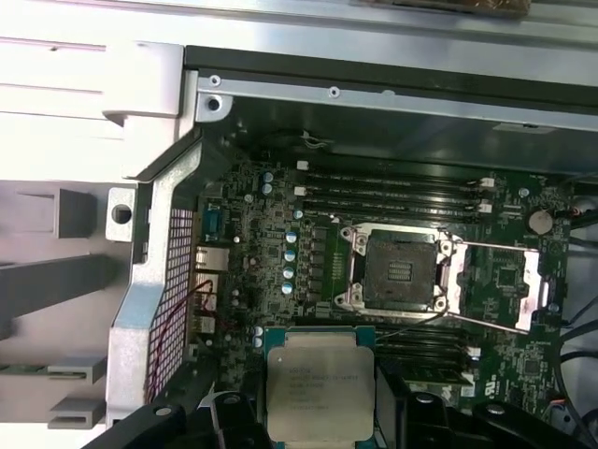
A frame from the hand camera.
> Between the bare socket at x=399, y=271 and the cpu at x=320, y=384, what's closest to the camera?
The cpu, I think.
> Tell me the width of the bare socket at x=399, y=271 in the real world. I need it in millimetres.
68 mm wide.
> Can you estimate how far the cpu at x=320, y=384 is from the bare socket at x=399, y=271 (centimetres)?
I'd say 17.8 cm.
